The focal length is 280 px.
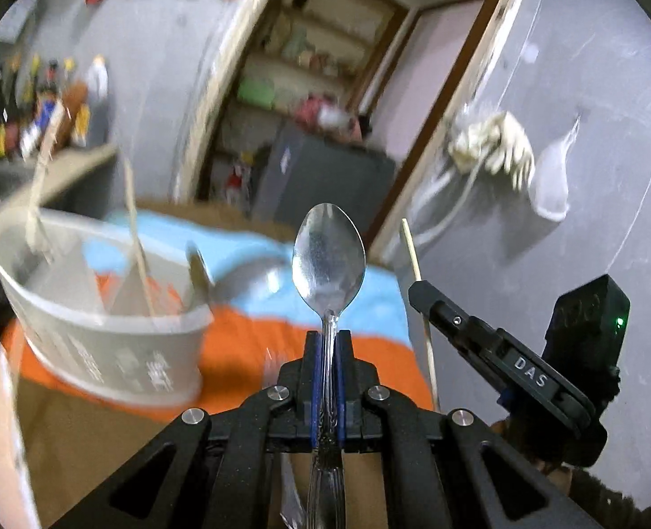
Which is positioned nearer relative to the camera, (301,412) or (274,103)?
(301,412)

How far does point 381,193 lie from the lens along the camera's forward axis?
129.3cm

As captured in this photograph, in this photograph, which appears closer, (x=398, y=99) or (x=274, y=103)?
(x=398, y=99)

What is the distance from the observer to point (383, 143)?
1.461 meters

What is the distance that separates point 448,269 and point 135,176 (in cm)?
100.5

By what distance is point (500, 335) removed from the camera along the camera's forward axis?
0.110 m

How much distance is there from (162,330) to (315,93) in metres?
2.047

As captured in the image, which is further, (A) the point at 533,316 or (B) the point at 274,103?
(B) the point at 274,103

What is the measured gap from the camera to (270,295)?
0.356 m

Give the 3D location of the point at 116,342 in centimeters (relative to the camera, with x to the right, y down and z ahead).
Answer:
(-11.7, 4.3, 11.7)

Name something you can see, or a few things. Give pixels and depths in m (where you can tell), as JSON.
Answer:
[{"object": "striped cloth", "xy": [252, 348], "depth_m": 0.282}, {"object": "thin wooden stick", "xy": [415, 263]}, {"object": "metal spoon", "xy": [328, 263], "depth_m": 0.145}, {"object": "white perforated utensil holder", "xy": [114, 348], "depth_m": 0.119}]

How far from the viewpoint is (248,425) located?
0.062 m

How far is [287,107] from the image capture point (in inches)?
67.71

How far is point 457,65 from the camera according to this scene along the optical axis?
70.6 cm

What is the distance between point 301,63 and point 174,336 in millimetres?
2028

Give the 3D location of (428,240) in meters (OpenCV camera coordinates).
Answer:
(0.341, -0.082, 0.868)

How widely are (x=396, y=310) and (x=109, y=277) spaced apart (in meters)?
0.429

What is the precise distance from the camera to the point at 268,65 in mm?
1503
